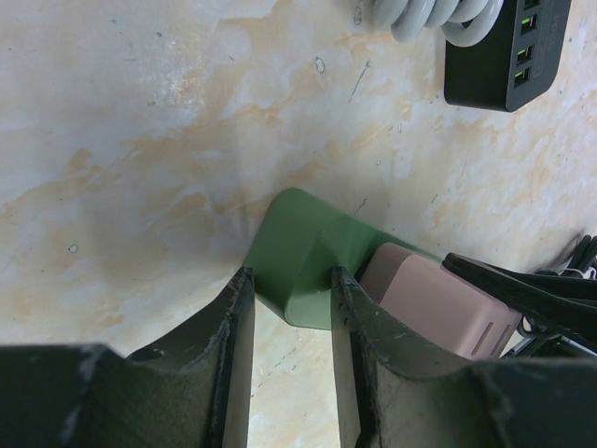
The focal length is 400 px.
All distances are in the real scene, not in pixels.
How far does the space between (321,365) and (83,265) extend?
0.462ft

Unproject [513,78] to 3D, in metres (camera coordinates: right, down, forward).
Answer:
(0.093, -0.063, 0.174)

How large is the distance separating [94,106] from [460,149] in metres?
0.19

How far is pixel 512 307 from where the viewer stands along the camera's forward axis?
0.448ft

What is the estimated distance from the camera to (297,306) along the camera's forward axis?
0.14 meters

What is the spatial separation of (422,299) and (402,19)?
3.70 inches

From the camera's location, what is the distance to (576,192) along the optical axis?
0.39 meters

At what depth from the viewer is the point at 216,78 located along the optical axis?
124 mm

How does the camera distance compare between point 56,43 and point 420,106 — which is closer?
point 56,43

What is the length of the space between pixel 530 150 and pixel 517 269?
4.76 inches

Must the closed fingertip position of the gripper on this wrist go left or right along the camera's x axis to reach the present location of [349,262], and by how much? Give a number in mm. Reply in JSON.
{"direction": "right", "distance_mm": 21}

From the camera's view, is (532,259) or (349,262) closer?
(349,262)

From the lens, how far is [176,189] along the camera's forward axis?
0.13 metres

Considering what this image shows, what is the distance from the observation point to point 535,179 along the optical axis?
31.2cm

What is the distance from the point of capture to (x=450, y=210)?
24.4cm

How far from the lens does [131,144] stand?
4.53 inches

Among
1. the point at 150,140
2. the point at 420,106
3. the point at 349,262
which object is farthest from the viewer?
the point at 420,106

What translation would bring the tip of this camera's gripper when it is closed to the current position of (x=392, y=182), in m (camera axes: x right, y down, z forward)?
(0.048, -0.040, 0.049)

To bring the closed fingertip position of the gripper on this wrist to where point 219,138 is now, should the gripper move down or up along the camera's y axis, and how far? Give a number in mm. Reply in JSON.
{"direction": "up", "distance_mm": 47}

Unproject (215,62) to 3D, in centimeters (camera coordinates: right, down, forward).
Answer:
(-2.5, -4.9, 12.2)

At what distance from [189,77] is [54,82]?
0.04 meters

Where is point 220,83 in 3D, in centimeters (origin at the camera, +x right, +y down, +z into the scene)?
(-2.4, -4.4, 12.5)

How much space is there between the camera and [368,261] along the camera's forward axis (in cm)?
15.5

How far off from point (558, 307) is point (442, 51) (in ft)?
0.40

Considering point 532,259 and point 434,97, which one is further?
point 532,259

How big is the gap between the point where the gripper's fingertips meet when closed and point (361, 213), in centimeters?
5.9

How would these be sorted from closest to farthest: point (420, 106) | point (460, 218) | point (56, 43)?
point (56, 43), point (420, 106), point (460, 218)
